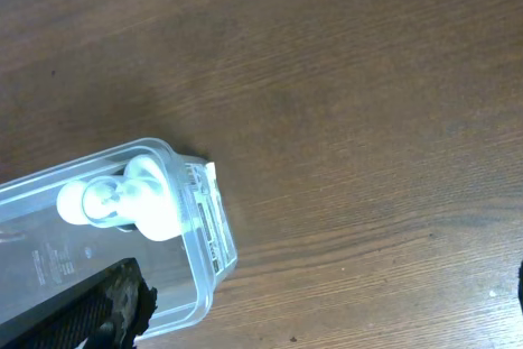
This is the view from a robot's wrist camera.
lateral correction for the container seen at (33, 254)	Left
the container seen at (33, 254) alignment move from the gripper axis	Left by 29 centimeters, then down by 18 centimeters
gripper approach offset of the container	21 centimeters
